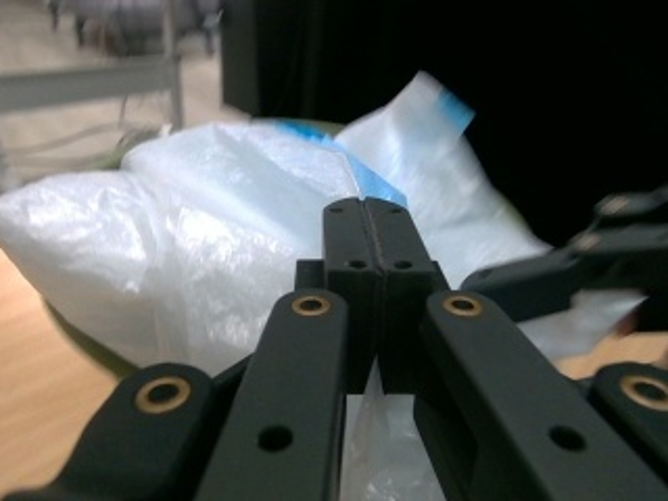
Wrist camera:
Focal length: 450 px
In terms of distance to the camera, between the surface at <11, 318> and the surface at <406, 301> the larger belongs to the surface at <11, 318>.
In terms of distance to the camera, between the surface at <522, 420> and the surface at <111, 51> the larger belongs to the surface at <111, 51>.
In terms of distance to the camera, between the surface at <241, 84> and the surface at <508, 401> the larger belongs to the surface at <241, 84>.
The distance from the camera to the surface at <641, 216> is 15.4 centimeters.
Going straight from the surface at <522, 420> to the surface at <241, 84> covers 227.6 centimeters.
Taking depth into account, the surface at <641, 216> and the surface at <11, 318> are 46.0 centimeters apart.
